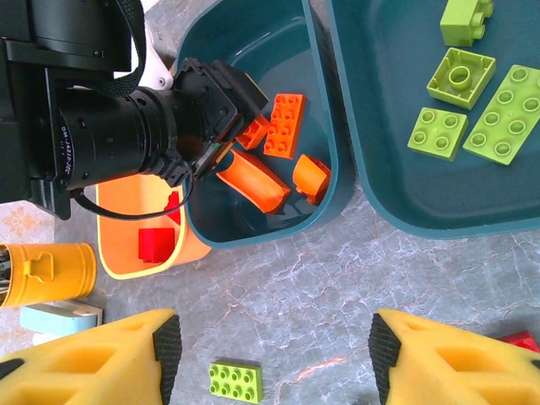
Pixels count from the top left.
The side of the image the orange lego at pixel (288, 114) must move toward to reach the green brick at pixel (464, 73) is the right.
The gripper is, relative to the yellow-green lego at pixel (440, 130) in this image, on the left.
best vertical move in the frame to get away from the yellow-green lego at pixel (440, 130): down
